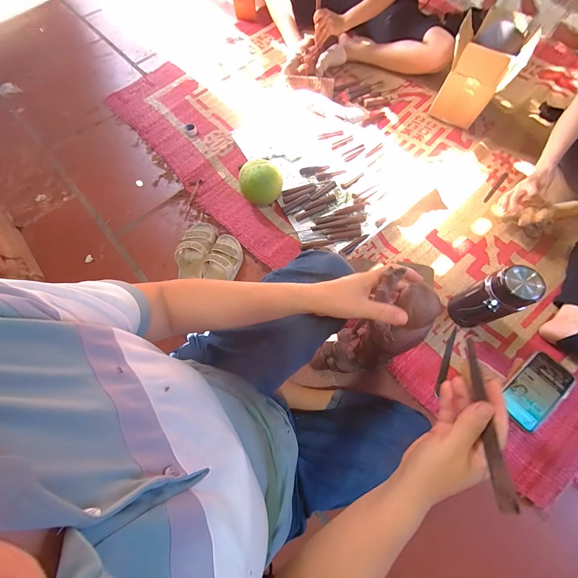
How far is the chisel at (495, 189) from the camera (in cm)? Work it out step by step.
Edges: (507, 172), (483, 202)
Actual size parallel to the image plane: about 12.9 cm
Size in pixels = sqrt((507 - 483)^2 + (202 - 172)^2) = 38 px
Focal length: about 260 px
Distance from the camera = focal length * actual size / size in pixels = 260 * 12.9 / 38 = 88.3 cm
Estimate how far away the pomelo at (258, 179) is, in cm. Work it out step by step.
Edges: (260, 158), (260, 206)
Actual size parallel to the image plane: about 15.4 cm
Size in pixels = 206 - 158 = 48 px
Distance from the camera = focal length * actual size / size in pixels = 260 * 15.4 / 48 = 83.4 cm
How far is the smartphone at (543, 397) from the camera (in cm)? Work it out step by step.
Edges: (560, 363), (511, 418)
Actual size parallel to the image plane: about 13.9 cm
Size in pixels = sqrt((560 - 511)^2 + (418 - 363)^2) = 74 px
Distance from the camera = focal length * actual size / size in pixels = 260 * 13.9 / 74 = 48.8 cm
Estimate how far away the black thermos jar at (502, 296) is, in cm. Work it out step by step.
Edges: (448, 315), (542, 277)
Actual size parallel to the image plane: about 24.1 cm
Size in pixels = sqrt((542 - 448)^2 + (315 - 277)^2) = 101 px
Distance from the camera = focal length * actual size / size in pixels = 260 * 24.1 / 101 = 62.0 cm
